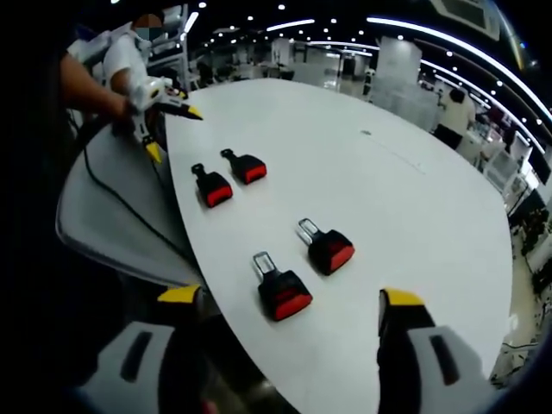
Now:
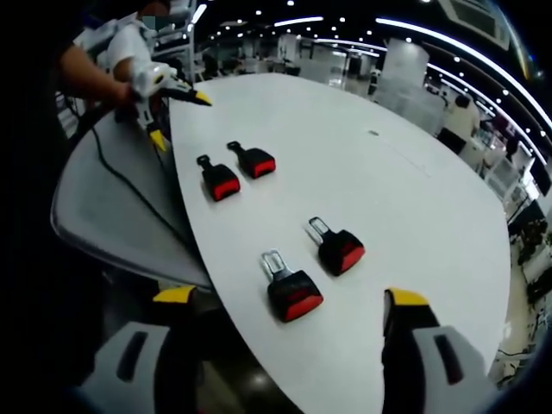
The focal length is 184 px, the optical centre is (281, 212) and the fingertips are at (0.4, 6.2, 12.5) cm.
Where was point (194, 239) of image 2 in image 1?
[190, 244]
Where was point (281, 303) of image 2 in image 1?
[271, 302]
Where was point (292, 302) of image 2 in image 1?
[281, 301]
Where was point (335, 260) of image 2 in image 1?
[324, 259]
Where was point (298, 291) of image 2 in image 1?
[287, 290]
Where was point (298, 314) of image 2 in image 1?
[288, 313]
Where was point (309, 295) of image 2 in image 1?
[297, 294]
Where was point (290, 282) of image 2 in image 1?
[279, 282]
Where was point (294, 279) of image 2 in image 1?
[283, 278]
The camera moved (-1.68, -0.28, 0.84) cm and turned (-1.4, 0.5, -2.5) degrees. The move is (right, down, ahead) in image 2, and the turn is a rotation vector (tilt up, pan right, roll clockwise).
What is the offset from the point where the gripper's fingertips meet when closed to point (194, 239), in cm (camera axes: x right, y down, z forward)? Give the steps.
In image 1: (190, 244)
Lens distortion: small
With the camera's turn undone = (190, 244) rotated by (1.4, -0.5, 2.5) degrees = (187, 235)
Disparity in x = 187 - 194 = -7 px, too small to triangulate
Estimated depth ~ 24.9 cm
Right of the camera ~ -13.0 cm
Down from the camera ~ 4.0 cm
Offset = (right, down, depth) - fingertips = (-13.0, 4.0, 24.9) - (0.4, 6.2, 12.5) = (-13.4, -2.2, 12.4) cm
Would closing now pinch that exact spot? no
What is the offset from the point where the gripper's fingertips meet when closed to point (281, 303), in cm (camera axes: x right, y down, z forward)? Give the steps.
In image 1: (271, 302)
Lens distortion: too large to triangulate
Estimated depth ~ 17.3 cm
Right of the camera ~ 0.0 cm
Down from the camera ~ 9.4 cm
Offset = (right, down, depth) - fingertips = (0.0, 9.4, 17.3) - (0.4, 6.2, 12.5) = (-0.4, 3.2, 4.8) cm
Would closing now pinch that exact spot? no
